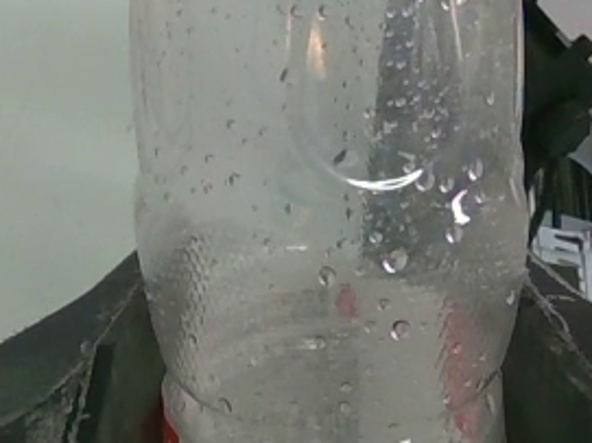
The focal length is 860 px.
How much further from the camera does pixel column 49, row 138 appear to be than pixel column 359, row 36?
Approximately 44.5 centimeters.
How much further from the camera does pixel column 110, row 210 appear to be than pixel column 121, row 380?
Approximately 42.5 centimeters.
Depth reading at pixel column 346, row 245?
Approximately 10.5 centimeters.
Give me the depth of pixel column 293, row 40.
Approximately 10.2 centimeters.
